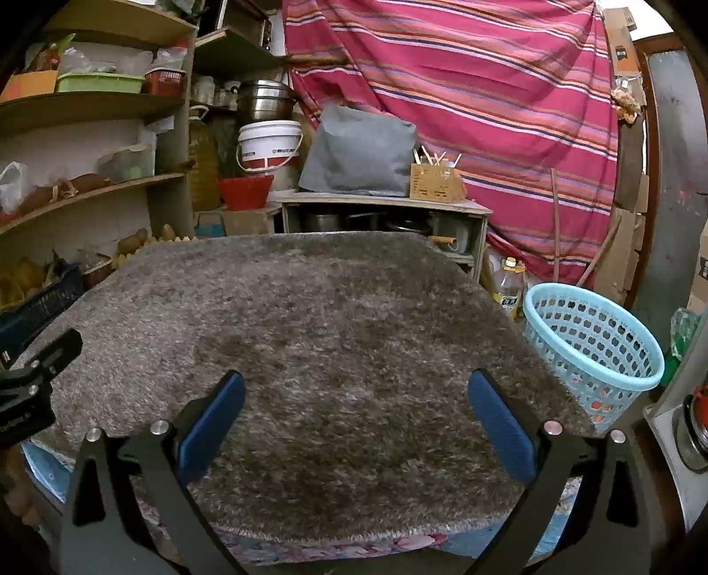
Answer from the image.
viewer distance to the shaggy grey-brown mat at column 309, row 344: 256 millimetres
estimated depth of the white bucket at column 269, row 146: 1017 millimetres
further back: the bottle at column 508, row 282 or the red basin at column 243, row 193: The bottle
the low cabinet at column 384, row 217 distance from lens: 1052 millimetres
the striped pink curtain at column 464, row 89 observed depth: 958 millimetres
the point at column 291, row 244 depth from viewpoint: 555 millimetres
